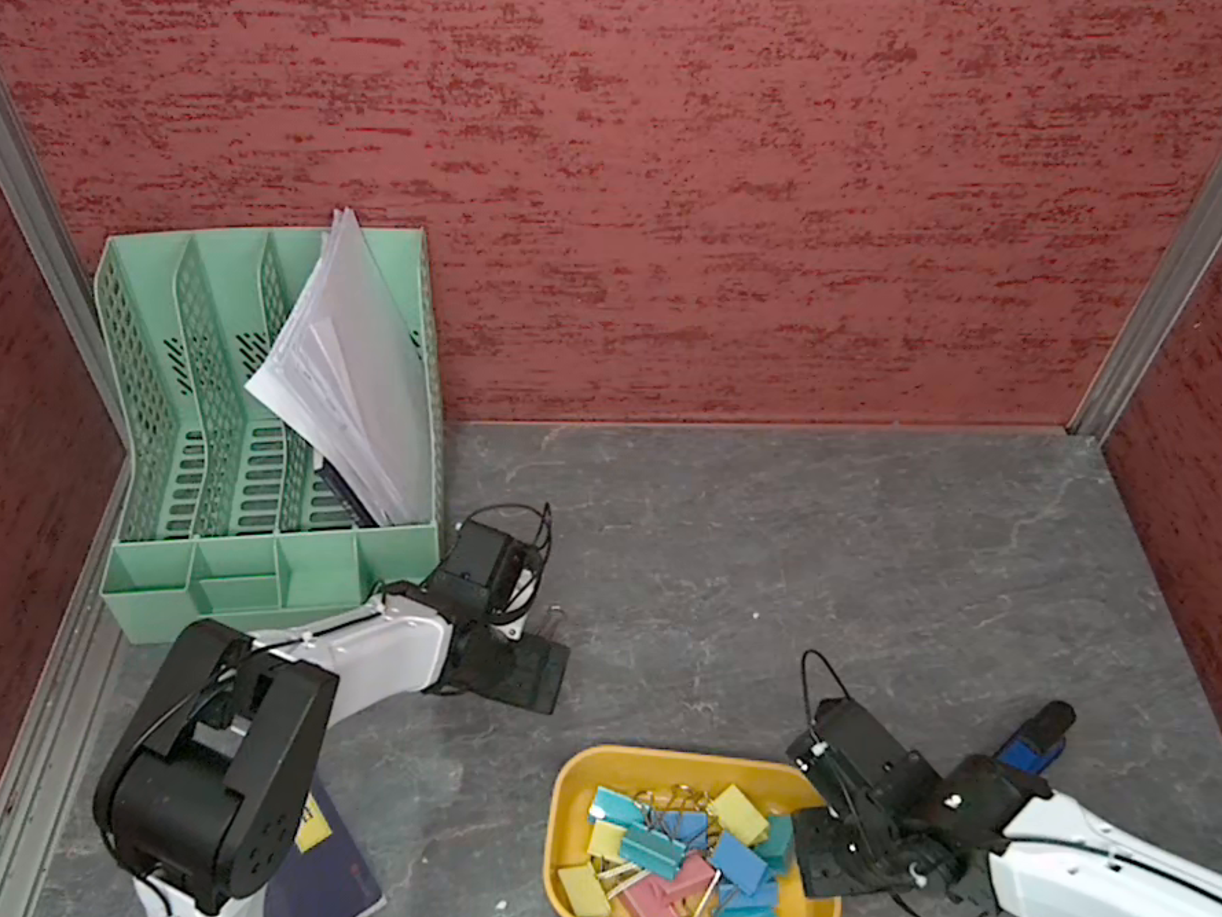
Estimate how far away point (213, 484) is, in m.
1.094
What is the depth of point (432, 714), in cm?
98.3
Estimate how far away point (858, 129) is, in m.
0.965
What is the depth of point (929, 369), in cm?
120.4
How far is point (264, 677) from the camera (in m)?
0.563
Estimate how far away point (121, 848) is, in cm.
53.6
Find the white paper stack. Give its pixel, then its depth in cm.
(351, 373), 96.1 cm
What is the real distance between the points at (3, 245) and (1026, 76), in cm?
99.7
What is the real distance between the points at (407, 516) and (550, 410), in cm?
26.9
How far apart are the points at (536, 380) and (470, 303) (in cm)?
13.9
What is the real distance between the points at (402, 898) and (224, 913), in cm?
35.7
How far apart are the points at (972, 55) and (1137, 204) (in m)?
0.269
